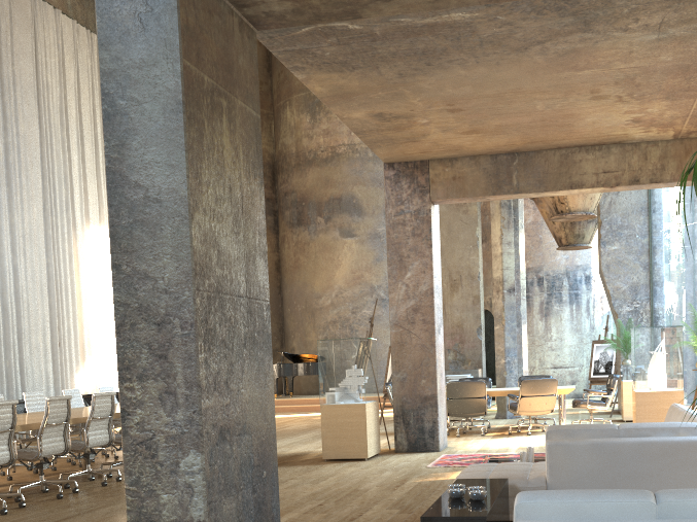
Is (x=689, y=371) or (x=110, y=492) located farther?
(x=689, y=371)

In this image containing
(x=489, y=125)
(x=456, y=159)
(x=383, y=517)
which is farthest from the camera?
(x=456, y=159)

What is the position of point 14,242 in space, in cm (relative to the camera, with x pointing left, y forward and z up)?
(620, 1758, 29)

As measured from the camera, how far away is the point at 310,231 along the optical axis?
2689cm

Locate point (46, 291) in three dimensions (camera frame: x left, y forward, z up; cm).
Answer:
(595, 1843, -65)

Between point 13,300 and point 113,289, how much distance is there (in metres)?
13.7

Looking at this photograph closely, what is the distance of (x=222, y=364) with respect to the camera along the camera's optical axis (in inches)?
191

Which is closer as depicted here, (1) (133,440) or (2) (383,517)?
(1) (133,440)

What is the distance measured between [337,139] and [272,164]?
305 cm

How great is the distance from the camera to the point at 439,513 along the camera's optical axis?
494 centimetres

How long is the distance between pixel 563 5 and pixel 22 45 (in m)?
14.1

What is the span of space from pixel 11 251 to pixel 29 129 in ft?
8.36

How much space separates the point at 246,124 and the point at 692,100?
6053 millimetres

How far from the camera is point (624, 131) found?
11.0 meters

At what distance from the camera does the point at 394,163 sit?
1236cm

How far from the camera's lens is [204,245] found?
4.76 metres

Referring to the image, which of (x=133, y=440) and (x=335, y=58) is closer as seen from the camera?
(x=133, y=440)

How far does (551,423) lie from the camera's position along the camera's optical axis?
52.2 ft

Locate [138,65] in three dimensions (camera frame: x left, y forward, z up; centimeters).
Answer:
(103, 477, 94)

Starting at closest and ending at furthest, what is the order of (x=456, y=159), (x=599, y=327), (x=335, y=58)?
(x=335, y=58) < (x=456, y=159) < (x=599, y=327)

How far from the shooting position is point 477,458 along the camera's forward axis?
35.2 feet

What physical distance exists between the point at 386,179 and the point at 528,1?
5420 mm

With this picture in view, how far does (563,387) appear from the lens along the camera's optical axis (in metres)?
14.4
